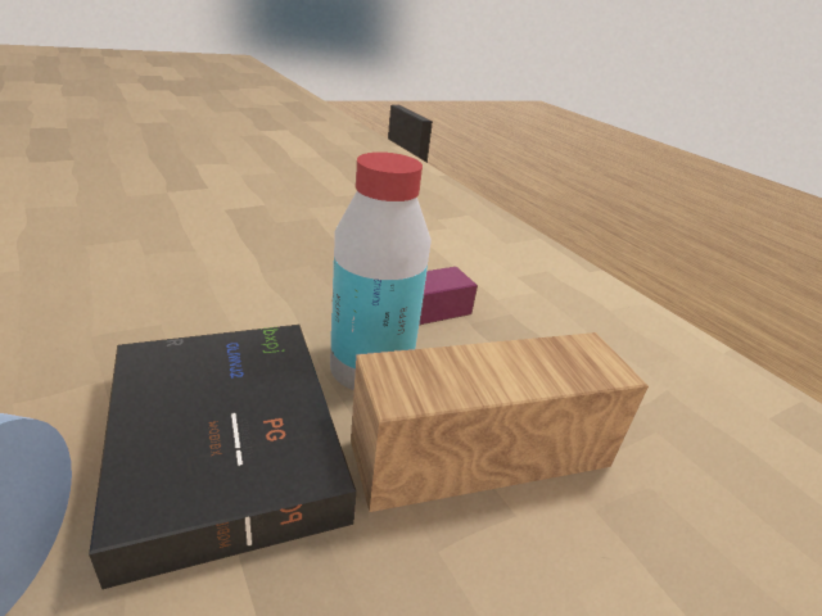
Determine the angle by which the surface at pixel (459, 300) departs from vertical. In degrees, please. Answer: 0
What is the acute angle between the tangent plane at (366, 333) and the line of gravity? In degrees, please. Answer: 0
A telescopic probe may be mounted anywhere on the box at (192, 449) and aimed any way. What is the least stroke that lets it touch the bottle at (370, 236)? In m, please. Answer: 0.014
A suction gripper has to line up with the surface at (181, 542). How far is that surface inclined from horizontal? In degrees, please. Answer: 90
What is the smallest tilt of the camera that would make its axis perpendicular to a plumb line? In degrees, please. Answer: 32
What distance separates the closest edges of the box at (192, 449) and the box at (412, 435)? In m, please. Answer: 0.008
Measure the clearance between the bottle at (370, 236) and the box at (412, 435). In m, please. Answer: 0.031
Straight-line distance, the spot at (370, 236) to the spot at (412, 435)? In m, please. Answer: 0.091
